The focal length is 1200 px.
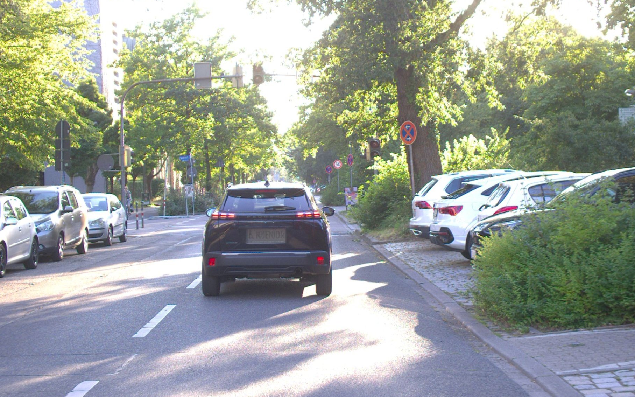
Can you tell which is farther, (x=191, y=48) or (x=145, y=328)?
(x=191, y=48)

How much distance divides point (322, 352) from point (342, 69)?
1650 centimetres

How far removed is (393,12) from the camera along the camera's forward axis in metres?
27.4

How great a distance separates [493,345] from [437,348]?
892 mm

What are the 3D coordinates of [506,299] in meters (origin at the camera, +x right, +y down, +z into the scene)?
(2.09, 1.12, 13.28)

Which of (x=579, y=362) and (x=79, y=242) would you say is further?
(x=79, y=242)

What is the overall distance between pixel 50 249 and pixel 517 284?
15.0 m

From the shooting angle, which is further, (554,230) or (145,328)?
(554,230)

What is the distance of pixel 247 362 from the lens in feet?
33.8

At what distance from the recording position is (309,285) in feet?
51.9

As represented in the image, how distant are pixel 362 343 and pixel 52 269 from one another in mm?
12726

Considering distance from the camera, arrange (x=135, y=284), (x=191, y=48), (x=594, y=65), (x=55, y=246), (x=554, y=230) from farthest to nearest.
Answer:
1. (x=191, y=48)
2. (x=594, y=65)
3. (x=55, y=246)
4. (x=135, y=284)
5. (x=554, y=230)

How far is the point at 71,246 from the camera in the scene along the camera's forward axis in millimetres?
26417

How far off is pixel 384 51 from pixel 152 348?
58.7 ft

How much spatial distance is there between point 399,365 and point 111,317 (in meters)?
4.86

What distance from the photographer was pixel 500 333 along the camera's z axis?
12.7m

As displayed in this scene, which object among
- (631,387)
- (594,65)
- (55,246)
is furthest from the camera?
(594,65)

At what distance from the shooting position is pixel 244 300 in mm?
15769

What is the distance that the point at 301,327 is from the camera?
12796 millimetres

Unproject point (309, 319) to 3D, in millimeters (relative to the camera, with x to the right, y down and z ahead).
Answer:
(-93, 1362, 13604)

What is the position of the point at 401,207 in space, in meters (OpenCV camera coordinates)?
(2.47, 0.26, 35.11)

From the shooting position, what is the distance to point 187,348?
36.4ft

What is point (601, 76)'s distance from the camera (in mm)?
66466
